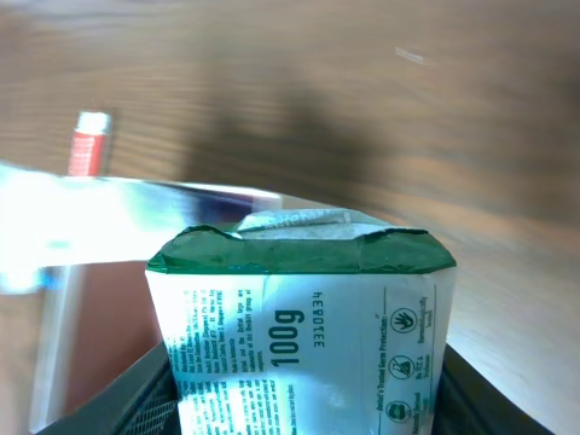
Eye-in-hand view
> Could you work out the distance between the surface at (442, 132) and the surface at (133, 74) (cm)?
approximately 34.1 centimeters
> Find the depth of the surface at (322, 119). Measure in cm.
approximately 28.5 centimeters
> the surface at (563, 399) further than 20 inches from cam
nope
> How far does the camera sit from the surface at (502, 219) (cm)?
approximately 21.2 centimeters
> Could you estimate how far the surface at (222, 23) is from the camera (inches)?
approximately 14.0 inches
